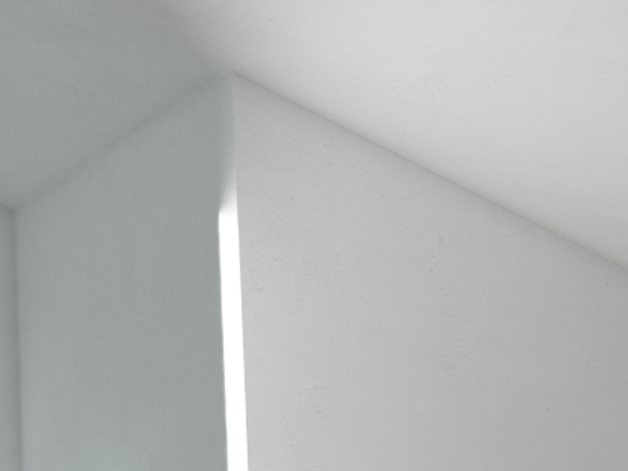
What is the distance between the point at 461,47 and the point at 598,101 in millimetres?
370

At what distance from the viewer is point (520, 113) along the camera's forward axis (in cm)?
360

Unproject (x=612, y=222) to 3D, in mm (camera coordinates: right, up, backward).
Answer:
(919, 38, -4153)

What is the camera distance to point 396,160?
4205mm

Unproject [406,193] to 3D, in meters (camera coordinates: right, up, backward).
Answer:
(0.29, 0.13, -4.21)

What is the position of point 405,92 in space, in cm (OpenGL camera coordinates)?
(25, 39, -373)

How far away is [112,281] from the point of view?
526cm

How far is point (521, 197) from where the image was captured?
13.8ft

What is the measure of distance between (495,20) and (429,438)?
152 cm

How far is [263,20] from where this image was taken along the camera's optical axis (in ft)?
11.8

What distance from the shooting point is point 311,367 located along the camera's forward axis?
4.02 meters

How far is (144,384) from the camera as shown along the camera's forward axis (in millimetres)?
4860

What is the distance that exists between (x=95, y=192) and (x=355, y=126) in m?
1.72

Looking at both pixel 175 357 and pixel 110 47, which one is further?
pixel 175 357

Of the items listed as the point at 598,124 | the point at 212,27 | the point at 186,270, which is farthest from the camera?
the point at 186,270

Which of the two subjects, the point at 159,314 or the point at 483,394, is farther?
the point at 159,314

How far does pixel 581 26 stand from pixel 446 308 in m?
1.39

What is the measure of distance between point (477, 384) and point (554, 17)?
154 cm

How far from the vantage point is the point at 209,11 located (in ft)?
12.0

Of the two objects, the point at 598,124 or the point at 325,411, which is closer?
the point at 598,124

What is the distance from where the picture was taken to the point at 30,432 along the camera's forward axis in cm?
670

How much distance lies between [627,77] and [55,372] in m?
3.72

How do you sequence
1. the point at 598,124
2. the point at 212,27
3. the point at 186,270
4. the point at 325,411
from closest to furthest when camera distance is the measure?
the point at 598,124 < the point at 212,27 < the point at 325,411 < the point at 186,270
